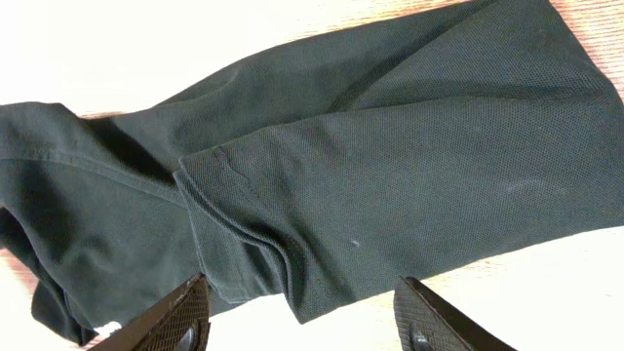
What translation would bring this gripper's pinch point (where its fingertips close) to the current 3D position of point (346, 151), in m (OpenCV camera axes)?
(0.021, -0.048, 0.082)

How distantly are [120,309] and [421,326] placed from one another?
0.267 meters

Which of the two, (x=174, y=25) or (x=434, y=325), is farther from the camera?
(x=174, y=25)

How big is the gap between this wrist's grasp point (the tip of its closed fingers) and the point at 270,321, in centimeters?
15.3

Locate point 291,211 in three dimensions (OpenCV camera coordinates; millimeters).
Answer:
(-11, 22, 193)

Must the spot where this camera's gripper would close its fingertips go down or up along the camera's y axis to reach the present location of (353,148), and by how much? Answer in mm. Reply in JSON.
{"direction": "up", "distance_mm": 49}

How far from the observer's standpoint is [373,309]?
206mm

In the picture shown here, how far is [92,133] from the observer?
0.781 feet

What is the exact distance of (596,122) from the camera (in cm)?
14.8

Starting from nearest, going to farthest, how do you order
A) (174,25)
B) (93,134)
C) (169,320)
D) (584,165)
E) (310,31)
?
(169,320)
(584,165)
(310,31)
(174,25)
(93,134)

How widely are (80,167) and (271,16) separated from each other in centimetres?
18.6

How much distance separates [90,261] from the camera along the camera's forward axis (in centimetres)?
25.4

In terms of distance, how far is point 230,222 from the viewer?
0.633 ft

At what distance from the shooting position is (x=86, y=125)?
0.791 ft

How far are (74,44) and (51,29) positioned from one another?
0.025 meters

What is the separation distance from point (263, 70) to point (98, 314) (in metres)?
0.240

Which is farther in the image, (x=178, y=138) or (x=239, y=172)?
(x=178, y=138)

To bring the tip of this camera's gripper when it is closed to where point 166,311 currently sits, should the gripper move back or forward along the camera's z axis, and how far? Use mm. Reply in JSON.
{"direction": "back", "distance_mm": 27}

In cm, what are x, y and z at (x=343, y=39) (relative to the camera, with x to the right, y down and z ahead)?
(2.0, -7.9, 18.5)

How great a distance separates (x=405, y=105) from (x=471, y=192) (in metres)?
0.058

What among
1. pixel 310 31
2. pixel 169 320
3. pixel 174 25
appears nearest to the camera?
pixel 169 320

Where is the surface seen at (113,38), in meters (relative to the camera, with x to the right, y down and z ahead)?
(-0.143, -0.100, 0.230)

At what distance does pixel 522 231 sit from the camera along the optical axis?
17.0cm

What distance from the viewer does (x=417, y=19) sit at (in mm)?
173

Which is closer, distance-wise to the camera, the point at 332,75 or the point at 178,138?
the point at 332,75

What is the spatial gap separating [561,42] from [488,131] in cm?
5.4

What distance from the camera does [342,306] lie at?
0.212m
